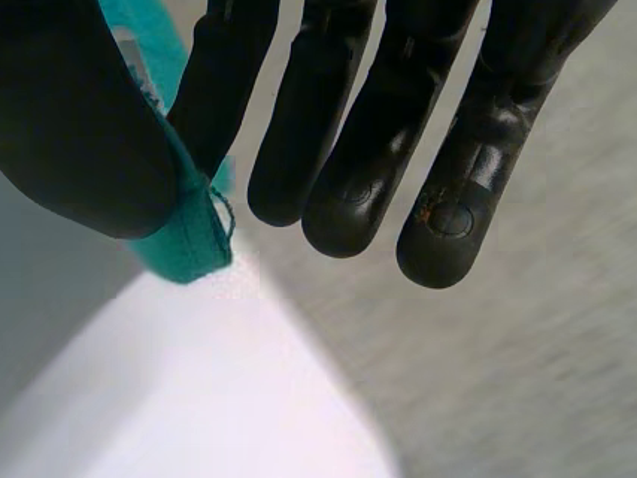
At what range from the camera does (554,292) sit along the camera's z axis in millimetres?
616

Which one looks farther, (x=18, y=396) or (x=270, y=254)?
(x=270, y=254)

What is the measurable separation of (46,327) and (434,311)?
42.5 centimetres

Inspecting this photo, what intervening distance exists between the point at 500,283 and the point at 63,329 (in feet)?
1.460

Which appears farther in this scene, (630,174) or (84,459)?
(630,174)

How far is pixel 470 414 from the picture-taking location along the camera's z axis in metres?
0.660

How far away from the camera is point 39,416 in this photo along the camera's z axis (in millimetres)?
274

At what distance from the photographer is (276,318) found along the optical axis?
60.8cm

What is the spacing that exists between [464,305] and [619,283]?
147 millimetres

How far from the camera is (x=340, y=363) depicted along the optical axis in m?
0.667

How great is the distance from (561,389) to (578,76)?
1.030ft

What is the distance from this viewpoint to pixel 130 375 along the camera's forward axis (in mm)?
351

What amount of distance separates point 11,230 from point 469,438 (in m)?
0.535

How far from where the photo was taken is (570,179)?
59.0 cm

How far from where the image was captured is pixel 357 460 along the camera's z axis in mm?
578

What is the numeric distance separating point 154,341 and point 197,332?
62 millimetres

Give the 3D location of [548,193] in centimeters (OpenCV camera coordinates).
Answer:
(22.0, -4.3, 59.5)

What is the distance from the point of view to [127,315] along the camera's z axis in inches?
15.23

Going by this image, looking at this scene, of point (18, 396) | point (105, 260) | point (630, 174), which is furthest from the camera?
point (630, 174)

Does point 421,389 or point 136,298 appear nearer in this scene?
point 136,298

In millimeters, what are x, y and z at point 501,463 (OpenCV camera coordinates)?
(204, 252, 669)

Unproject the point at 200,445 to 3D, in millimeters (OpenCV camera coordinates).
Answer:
(-76, 133, 367)

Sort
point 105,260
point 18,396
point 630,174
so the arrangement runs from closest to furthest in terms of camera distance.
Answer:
point 18,396, point 105,260, point 630,174
